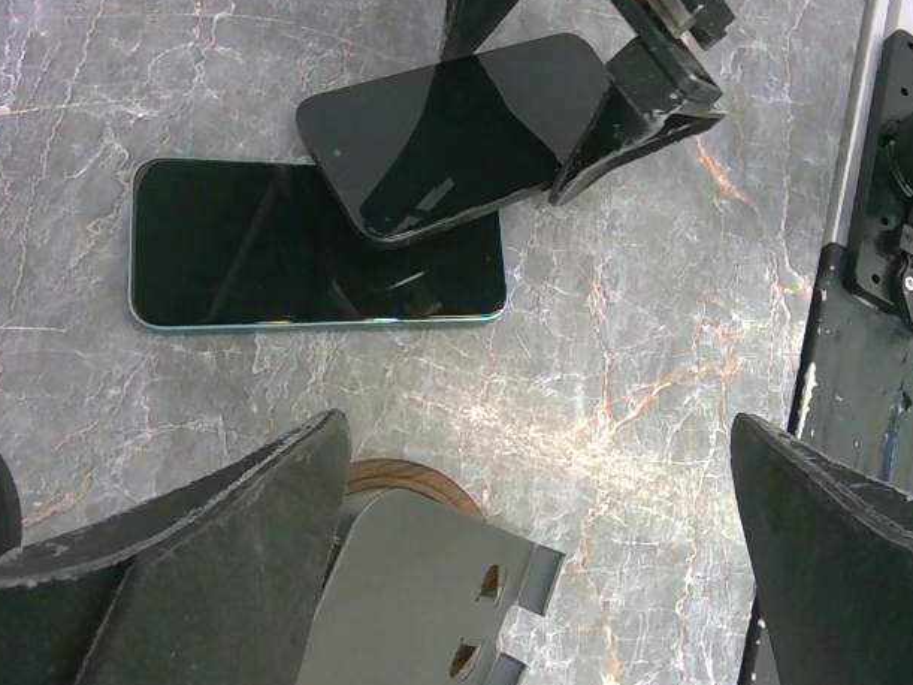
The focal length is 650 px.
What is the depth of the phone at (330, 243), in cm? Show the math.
Physical span ~ 14.5 cm
Opposite edges: (132, 243), (501, 243)
Apparent span = 501 - 132 = 369 px
Distance = focal length * physical span / apparent span = 650 * 14.5 / 369 = 25.5 cm
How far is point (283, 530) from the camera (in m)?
0.110
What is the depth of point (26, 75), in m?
0.248
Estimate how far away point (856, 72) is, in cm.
41.7
